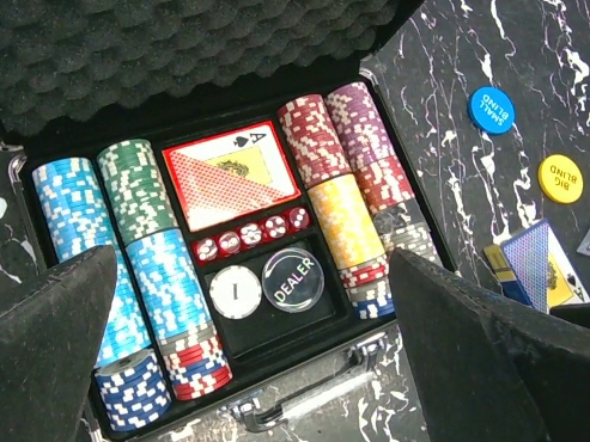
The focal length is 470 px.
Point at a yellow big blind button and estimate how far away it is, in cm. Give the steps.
Location: (560, 178)
Edge pixels: (543, 161), (578, 197)
Apparent span = √((578 − 543)² + (197 − 161)²) = 50 px
Real span ≈ 5.1 cm
Distance from the camera = focal length × real span ÷ apparent span = 470 × 5.1 ÷ 50 = 47.9 cm
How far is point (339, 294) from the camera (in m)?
0.362
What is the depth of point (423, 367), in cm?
12.0
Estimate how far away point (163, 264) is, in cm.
31.1
